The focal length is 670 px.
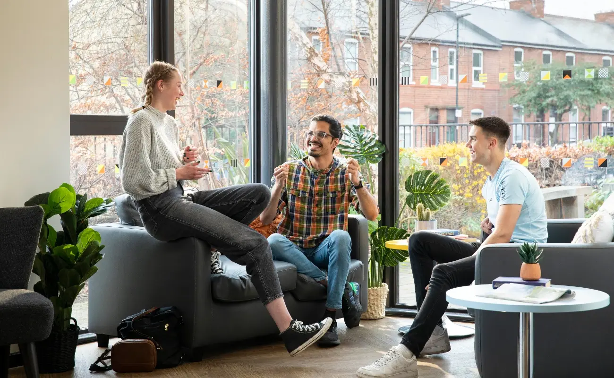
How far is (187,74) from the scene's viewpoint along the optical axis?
15.1ft

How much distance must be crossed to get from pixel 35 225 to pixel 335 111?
8.00 ft

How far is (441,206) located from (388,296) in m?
0.79

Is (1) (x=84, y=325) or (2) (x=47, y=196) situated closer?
(2) (x=47, y=196)

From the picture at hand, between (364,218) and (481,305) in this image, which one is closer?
(481,305)

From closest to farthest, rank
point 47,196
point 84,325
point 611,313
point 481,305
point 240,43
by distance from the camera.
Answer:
point 481,305
point 611,313
point 47,196
point 84,325
point 240,43

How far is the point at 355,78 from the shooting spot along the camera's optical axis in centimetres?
480

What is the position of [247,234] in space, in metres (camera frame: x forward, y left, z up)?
(3.37, 0.30, -0.23)

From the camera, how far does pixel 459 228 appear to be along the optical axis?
4.57 m

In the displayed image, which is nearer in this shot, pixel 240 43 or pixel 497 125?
pixel 497 125

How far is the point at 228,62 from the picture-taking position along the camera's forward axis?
15.9 ft

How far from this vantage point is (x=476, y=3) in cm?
442

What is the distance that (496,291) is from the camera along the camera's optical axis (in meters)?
2.46

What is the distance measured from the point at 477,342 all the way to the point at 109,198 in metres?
2.08

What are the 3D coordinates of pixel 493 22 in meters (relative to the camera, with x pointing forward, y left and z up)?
(4.38, -1.21, 1.08)

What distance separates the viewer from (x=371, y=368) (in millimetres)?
3082

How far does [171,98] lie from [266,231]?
108cm

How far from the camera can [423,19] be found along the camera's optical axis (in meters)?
4.58

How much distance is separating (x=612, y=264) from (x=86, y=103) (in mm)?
2995

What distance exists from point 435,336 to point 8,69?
8.47ft

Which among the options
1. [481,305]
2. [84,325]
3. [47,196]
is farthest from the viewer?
[84,325]

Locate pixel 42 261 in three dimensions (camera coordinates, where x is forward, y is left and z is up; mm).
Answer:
(3283, 1287, -353)

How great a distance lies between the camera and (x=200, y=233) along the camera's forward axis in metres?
3.32
